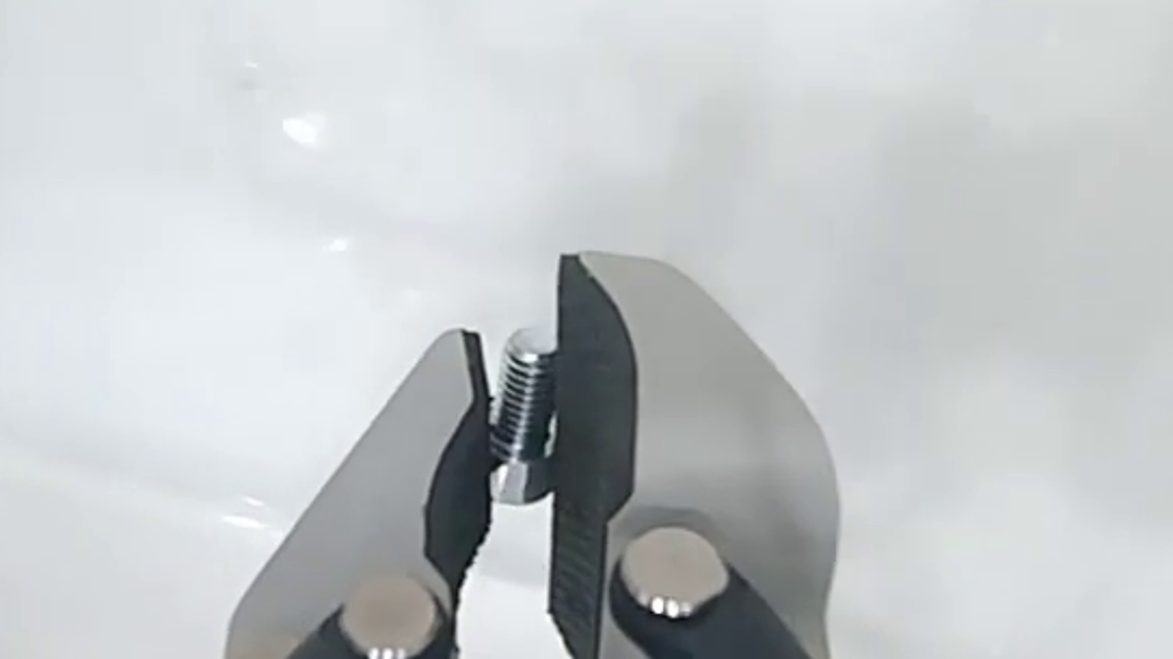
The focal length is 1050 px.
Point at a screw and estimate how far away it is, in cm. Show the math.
Pixel: (521, 431)
Endpoints: (520, 502), (525, 330)
Size in the image = √((525 − 520)² + (502 − 330)²) = 172 px
Real size ≈ 2.0 cm
Distance = focal length × real size / size in the image = 1050 × 2.0 / 172 = 12.2 cm
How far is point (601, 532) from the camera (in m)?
0.103
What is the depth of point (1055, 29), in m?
0.117
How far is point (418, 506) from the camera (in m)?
0.101
